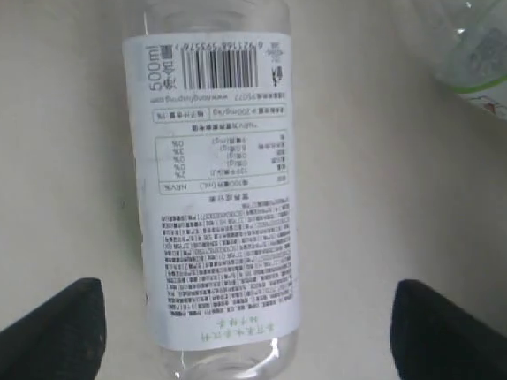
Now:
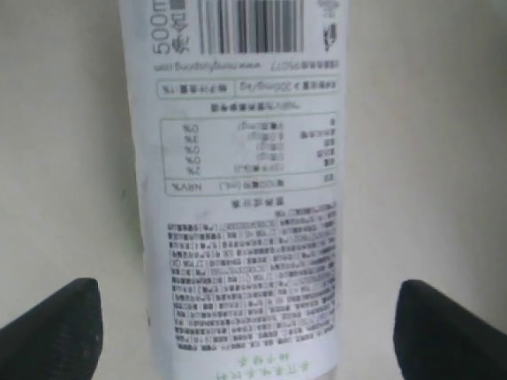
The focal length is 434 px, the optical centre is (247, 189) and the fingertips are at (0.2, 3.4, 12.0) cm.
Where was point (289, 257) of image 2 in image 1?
[254, 239]
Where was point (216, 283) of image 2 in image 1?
[199, 260]
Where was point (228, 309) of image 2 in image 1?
[209, 281]
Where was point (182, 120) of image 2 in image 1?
[171, 138]
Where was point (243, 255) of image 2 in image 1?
[219, 238]
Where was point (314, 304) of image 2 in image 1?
[275, 276]
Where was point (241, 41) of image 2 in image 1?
[213, 80]
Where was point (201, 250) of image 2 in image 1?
[187, 235]
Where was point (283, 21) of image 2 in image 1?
[242, 65]
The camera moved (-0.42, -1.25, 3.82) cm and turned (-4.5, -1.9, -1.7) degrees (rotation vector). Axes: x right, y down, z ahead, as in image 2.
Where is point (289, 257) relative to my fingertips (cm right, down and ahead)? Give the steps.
Same point in image 1: (254, 239)
Lens distortion: small
Corrected for the turn = (254, 239) rotated by (4.5, 1.9, 1.7) degrees = (267, 205)
Parallax in y = 205 - 257 = -52 px
Pixels from centre = 205 - 189 = 16 px
Depth = (focal length * move down - pixels from centre * move ahead) / parallax = (434 * (-1.25) - 16 * 3.82) / (-52) = (-542.5 - 61.12) / (-52) = -603.62 / (-52) = 11.6 cm
Right of the camera = (x - centre x) * depth / focal length = (289 - 247) * 11.6 / 434 = 1.1 cm
Down from the camera = (y - centre y) * depth / focal length = (257 - 189) * 11.6 / 434 = 1.8 cm
From the fingertips = (right, down, depth) - fingertips = (1.1, 1.8, 11.6) - (0.2, 3.4, 12.0) = (0.9, -1.6, -0.4) cm
Is that point where the fingertips would close? maybe
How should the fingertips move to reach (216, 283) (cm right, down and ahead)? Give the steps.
Same point in image 1: (199, 260)
Lens distortion: small
Corrected for the turn = (199, 260) rotated by (4.5, 1.9, 1.7) degrees = (212, 224)
Parallax in y = 224 - 283 = -59 px
Pixels from centre = 224 - 189 = 35 px
Depth = (focal length * move down - pixels from centre * move ahead) / parallax = (434 * (-1.25) - 35 * 3.82) / (-59) = (-542.5 - 133.7) / (-59) = -676.2 / (-59) = 11.5 cm
Right of the camera = (x - centre x) * depth / focal length = (216 - 247) * 11.5 / 434 = -0.8 cm
Down from the camera = (y - centre y) * depth / focal length = (283 - 189) * 11.5 / 434 = 2.5 cm
From the fingertips = (right, down, depth) - fingertips = (-0.8, 2.5, 11.5) - (0.2, 3.4, 12.0) = (-1.0, -0.9, -0.5) cm
Is that point where the fingertips would close? yes
